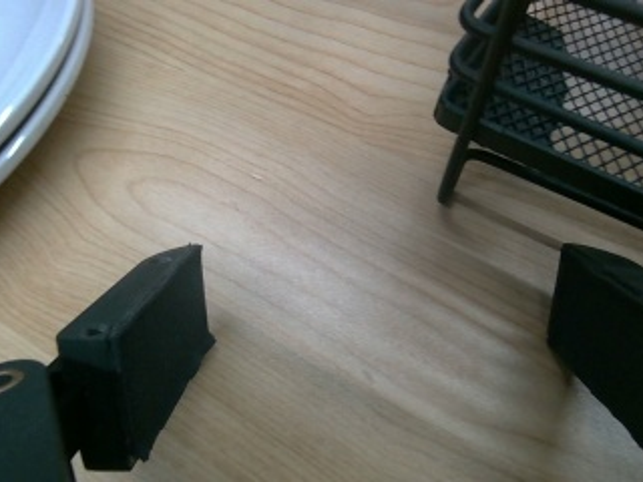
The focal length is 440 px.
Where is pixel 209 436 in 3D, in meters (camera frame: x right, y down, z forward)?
(-0.023, 0.042, 0.093)

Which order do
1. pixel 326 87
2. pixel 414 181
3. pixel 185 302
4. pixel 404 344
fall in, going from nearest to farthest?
pixel 185 302
pixel 404 344
pixel 414 181
pixel 326 87

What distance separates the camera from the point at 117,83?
14.8 cm

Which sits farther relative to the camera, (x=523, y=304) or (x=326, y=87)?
(x=326, y=87)

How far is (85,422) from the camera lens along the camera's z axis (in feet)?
0.21

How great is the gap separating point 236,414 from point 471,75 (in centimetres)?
8.4

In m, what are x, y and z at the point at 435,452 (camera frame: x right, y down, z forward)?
(0.023, 0.044, 0.089)

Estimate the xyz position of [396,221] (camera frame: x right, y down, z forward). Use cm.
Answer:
(2.0, -0.5, 11.6)

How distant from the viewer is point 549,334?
9.7cm

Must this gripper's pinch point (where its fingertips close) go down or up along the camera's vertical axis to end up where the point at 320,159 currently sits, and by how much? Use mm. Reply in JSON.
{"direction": "up", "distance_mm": 30}

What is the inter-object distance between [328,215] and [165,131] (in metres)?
0.06

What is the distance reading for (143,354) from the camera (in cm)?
6.6

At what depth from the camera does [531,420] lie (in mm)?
90

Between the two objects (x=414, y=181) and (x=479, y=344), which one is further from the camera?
(x=414, y=181)

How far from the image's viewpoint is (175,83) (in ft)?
0.48

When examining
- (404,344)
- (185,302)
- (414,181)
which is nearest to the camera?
(185,302)

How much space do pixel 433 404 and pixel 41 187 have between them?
12.1 cm

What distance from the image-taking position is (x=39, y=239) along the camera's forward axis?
0.394ft

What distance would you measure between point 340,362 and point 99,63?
0.435 feet

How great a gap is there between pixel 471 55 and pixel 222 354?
0.275 feet

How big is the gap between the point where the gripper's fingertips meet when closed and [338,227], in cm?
1.4

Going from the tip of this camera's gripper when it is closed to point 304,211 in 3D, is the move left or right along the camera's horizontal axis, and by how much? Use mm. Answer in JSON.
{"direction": "left", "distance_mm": 19}

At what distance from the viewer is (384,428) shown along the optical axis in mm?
92

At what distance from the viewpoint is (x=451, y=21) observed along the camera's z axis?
0.15m

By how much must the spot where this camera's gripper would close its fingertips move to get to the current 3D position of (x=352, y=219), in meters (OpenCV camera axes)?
(-0.006, -0.012, 0.005)

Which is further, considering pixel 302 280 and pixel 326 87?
pixel 326 87

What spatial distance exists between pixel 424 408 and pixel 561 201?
0.222 feet
